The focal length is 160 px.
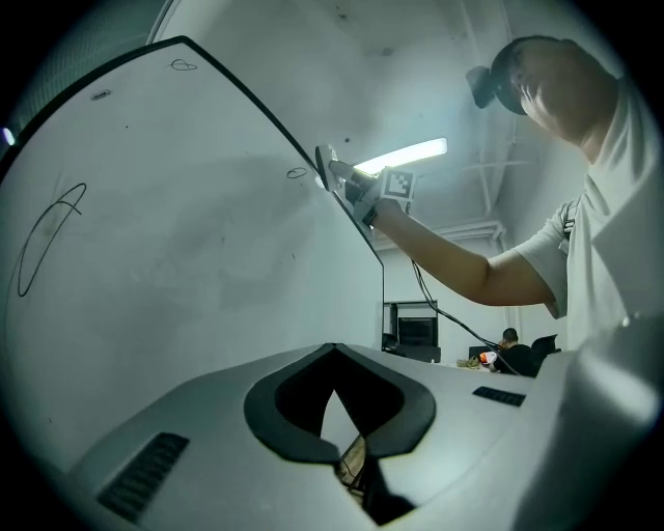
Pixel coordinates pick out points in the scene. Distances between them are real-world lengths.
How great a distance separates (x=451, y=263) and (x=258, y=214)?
1.262 ft

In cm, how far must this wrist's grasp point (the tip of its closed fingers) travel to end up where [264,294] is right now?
15.2

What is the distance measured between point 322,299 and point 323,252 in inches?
4.33

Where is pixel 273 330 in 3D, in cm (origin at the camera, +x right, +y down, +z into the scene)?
(-9.0, 10.0, 22.1)

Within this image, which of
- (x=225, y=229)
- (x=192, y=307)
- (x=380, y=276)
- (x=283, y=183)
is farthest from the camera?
(x=380, y=276)

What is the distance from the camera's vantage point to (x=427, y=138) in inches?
61.00

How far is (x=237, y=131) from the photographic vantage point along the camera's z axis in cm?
18.1

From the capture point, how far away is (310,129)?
1767mm

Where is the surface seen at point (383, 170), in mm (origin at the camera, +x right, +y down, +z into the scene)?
(104, -192, 281)

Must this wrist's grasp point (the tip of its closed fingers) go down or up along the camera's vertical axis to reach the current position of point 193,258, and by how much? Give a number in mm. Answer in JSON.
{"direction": "up", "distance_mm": 60}

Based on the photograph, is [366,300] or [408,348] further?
[408,348]

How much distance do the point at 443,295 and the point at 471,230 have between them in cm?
121.5

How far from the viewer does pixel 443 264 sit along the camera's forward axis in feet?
0.98

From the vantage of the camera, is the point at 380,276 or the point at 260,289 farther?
the point at 380,276

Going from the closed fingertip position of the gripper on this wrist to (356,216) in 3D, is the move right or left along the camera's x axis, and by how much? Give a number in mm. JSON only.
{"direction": "right", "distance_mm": 51}

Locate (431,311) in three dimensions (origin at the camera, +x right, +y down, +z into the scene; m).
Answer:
(1.672, 0.788, 2.339)

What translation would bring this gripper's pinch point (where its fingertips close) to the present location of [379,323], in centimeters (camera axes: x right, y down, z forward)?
(23.8, 25.1, 66.5)

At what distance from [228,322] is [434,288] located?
114.59 inches

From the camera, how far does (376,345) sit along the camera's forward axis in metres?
0.70

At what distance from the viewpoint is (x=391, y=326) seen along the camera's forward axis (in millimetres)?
2577

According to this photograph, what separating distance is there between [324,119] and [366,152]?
2.512 ft

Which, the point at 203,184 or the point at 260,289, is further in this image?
the point at 260,289

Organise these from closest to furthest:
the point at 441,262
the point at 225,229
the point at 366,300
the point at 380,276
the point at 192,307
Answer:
the point at 192,307
the point at 225,229
the point at 441,262
the point at 366,300
the point at 380,276

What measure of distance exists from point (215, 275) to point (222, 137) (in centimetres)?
20.0

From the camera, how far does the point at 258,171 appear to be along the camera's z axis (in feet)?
0.73

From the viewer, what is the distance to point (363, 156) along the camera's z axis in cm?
205.1

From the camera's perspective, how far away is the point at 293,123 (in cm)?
169.9
